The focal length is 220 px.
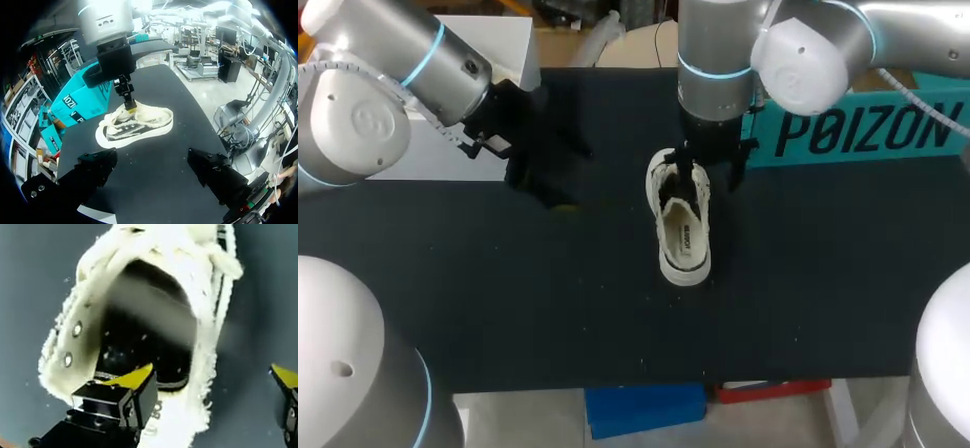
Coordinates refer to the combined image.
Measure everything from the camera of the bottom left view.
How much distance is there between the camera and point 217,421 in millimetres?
196

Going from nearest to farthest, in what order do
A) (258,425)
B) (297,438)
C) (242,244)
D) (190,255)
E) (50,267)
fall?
(297,438)
(190,255)
(242,244)
(258,425)
(50,267)

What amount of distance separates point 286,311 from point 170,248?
0.131m

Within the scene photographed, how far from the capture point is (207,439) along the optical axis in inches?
7.98

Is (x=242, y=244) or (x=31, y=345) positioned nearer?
(x=242, y=244)

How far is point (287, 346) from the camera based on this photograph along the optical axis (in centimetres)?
16.9

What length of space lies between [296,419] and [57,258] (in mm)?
236

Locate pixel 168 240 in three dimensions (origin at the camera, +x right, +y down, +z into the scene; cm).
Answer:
(0.8, -4.4, 9.4)

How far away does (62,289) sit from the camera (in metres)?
0.211

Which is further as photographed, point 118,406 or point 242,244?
point 242,244

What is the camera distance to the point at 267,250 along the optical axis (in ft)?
0.519

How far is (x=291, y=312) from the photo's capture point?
6.40 inches

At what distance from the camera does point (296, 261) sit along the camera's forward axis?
0.502ft

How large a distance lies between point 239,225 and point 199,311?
0.118 m

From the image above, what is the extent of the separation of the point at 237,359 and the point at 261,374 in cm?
2.8

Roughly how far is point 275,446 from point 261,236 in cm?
22.1

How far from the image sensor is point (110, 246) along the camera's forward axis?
0.334ft

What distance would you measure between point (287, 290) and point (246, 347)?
0.211ft

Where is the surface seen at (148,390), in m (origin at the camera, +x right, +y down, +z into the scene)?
(-0.001, 0.026, 0.100)

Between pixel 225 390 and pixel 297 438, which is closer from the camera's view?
pixel 297 438

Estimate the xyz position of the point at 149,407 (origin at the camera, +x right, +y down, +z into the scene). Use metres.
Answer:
(-0.001, 0.035, 0.103)

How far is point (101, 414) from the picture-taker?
0.265ft

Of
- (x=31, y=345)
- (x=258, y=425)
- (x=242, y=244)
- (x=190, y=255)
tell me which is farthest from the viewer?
(x=31, y=345)
